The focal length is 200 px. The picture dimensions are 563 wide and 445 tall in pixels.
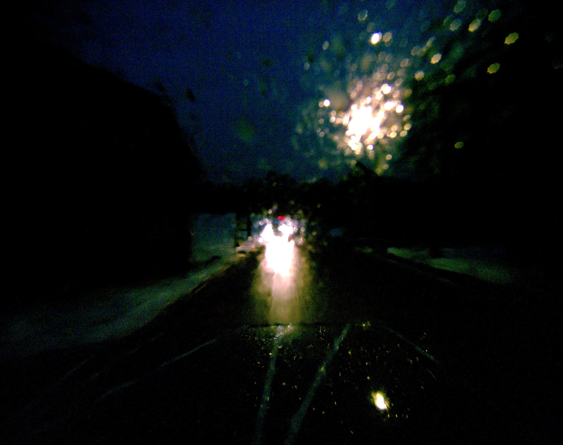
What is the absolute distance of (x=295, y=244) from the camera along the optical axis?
13.9 metres

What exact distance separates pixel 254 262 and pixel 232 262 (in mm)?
937

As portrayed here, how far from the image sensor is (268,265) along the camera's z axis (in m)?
7.83

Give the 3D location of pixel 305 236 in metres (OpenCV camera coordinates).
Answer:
(2.47, 1.24, 21.11)

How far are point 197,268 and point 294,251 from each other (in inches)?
193

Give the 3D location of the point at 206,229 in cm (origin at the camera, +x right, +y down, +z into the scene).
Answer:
(-816, 53, 2127)

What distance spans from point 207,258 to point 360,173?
75.7ft

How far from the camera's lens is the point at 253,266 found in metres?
7.71

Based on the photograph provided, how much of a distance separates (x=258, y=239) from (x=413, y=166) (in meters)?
13.0

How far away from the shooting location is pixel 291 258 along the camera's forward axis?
340 inches

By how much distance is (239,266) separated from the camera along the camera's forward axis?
25.7ft

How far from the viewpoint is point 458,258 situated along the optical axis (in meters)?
8.99

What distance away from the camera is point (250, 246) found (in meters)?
13.8

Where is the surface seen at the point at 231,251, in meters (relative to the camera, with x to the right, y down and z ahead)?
(-2.85, 1.51, 11.03)

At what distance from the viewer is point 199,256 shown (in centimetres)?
991

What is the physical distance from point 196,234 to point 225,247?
230 inches

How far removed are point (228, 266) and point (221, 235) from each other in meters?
11.5

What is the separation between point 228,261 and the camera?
868 cm
